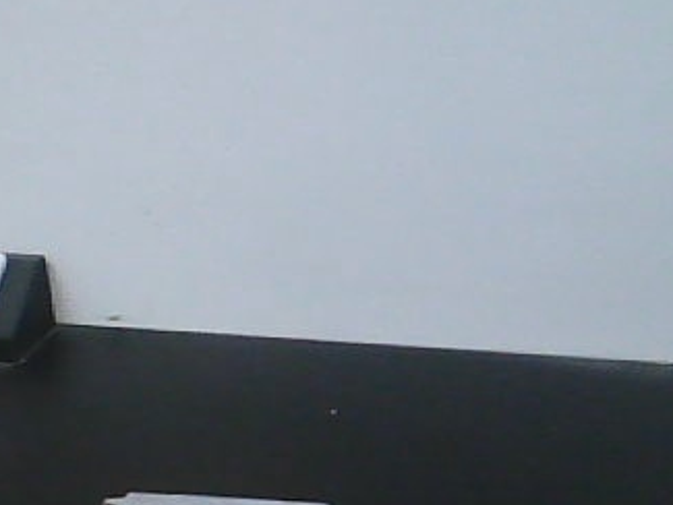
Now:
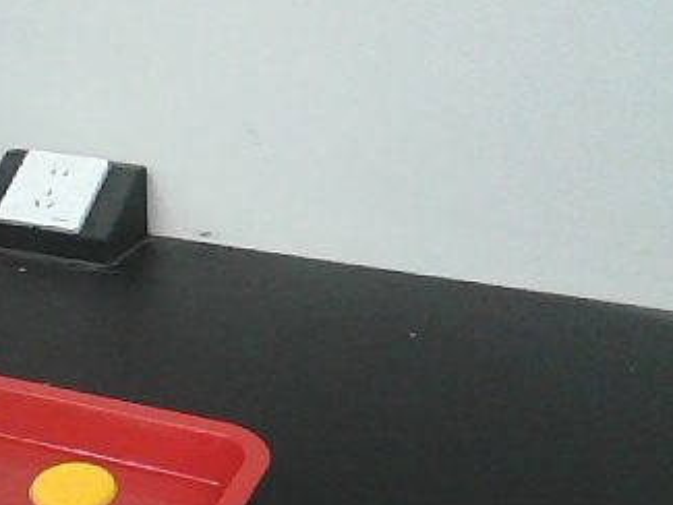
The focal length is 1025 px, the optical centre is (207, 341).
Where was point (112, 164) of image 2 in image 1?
[10, 257]
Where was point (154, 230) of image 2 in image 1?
[60, 318]
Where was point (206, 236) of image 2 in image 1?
[115, 321]
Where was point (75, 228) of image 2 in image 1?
out of view
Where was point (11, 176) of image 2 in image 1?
out of view
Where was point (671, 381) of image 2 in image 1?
[591, 438]
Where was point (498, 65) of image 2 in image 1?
[387, 132]
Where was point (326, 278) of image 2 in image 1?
[240, 356]
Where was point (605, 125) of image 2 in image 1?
[498, 183]
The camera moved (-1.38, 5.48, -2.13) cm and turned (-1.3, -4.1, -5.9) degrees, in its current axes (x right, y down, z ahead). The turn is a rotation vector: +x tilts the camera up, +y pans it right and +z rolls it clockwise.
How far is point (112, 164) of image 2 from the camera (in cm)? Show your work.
In image 1: (10, 257)
Lens distortion: small
Without the rotation = (10, 257) rotated by (1.3, 4.1, 5.9) degrees = (95, 219)
Parallax in y = 219 - 164 = 55 px
Pixels from centre = 219 - 341 = -122 px
Depth = (focal length * move down - pixels from centre * move ahead) / parallax = (1025 * 5.48 - (-122) * (-2.13)) / 55 = (5617 - 259.86) / 55 = 5357.14 / 55 = 97.4 cm
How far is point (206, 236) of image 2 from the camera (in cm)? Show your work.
In image 1: (115, 321)
Lens distortion: small
Without the rotation = (115, 321) rotated by (1.3, 4.1, 5.9) degrees = (192, 292)
Parallax in y = 292 - 236 = 56 px
Pixels from centre = 292 - 341 = -49 px
Depth = (focal length * move down - pixels from centre * move ahead) / parallax = (1025 * 5.48 - (-49) * (-2.13)) / 56 = (5617 - 104.37) / 56 = 5512.63 / 56 = 98.4 cm
